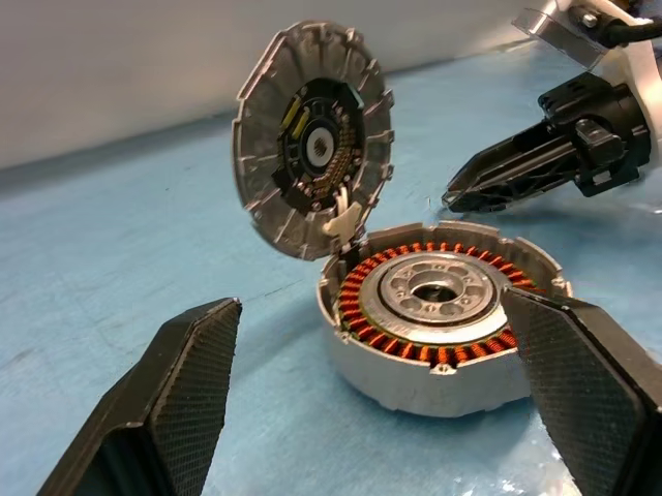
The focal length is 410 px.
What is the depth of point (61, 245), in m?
0.280
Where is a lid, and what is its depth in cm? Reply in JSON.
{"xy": [311, 126], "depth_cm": 15.7}
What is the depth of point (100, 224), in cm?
30.7
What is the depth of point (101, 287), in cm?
23.4
